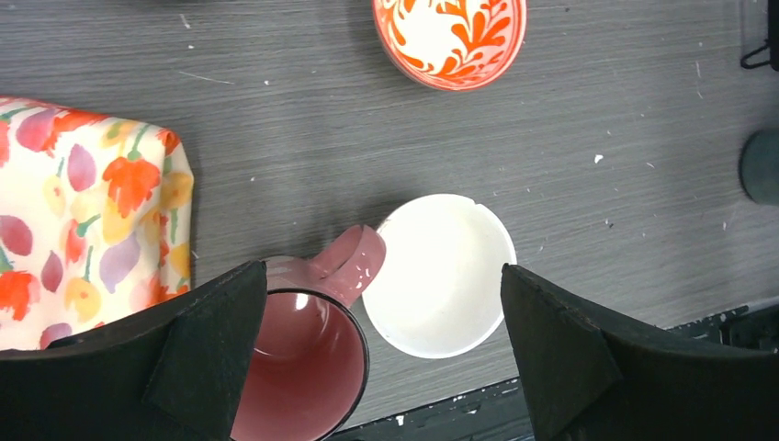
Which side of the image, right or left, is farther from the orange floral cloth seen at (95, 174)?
right
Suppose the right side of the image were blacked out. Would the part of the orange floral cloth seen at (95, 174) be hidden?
no
